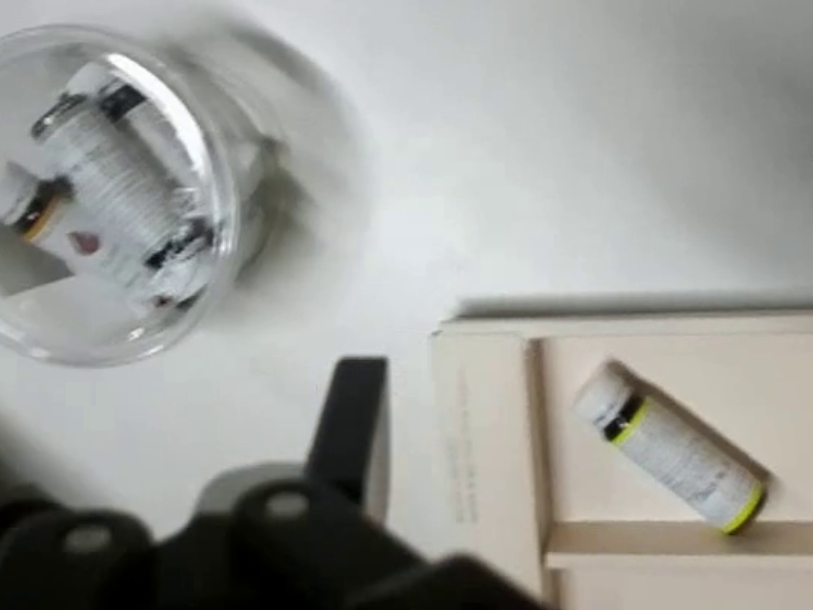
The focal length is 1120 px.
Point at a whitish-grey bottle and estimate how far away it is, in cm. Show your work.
Location: (688, 461)
Endpoints: (587, 381), (754, 515)
Apparent size = √((754 − 587)² + (515 − 381)²) = 214 px
Physical size ≈ 7.9 cm
Depth = focal length × physical size ÷ apparent size = 1120 × 7.9 ÷ 214 = 41.3 cm
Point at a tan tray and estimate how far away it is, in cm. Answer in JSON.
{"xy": [481, 439], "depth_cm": 42.2}
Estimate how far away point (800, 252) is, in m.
0.420
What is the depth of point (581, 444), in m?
0.443
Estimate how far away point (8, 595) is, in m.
0.099
